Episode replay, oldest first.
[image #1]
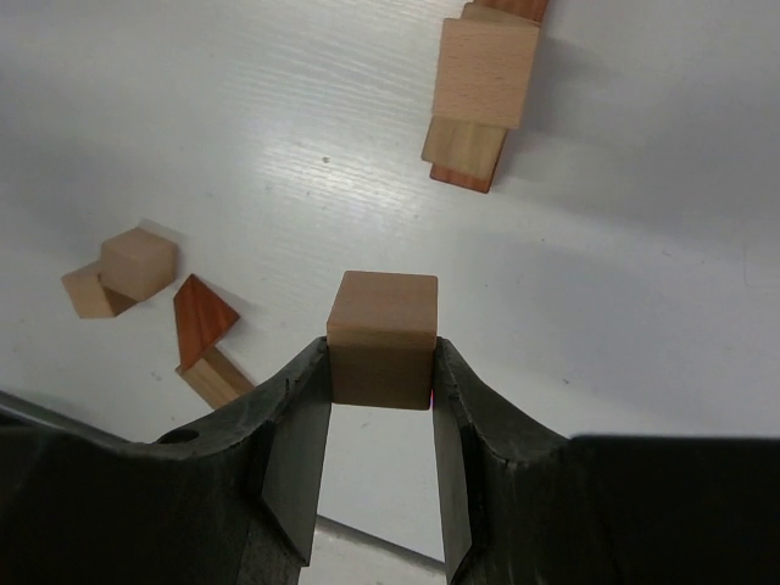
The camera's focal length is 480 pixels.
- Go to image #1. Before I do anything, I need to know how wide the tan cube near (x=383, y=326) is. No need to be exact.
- Looks like 3 cm.
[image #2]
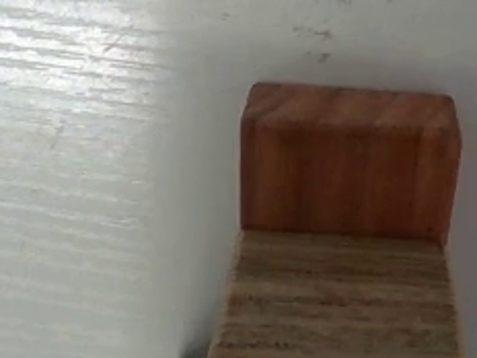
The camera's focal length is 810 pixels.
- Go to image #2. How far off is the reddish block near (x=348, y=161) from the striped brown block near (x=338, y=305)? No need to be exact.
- They're about 2 cm apart.
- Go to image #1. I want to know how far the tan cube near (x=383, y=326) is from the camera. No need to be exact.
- Estimated at 13 cm.
